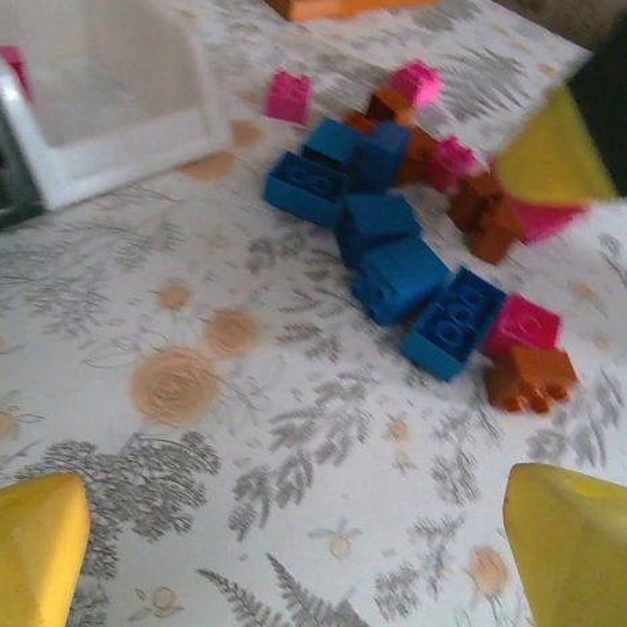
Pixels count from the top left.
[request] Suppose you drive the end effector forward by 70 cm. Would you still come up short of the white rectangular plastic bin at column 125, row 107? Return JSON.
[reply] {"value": false}
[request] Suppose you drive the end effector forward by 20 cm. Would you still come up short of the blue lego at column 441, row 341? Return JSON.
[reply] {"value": false}
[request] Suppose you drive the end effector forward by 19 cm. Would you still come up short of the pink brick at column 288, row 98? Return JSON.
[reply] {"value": true}
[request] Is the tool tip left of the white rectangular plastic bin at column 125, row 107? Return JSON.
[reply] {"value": false}
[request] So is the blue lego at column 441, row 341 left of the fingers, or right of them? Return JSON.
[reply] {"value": "right"}
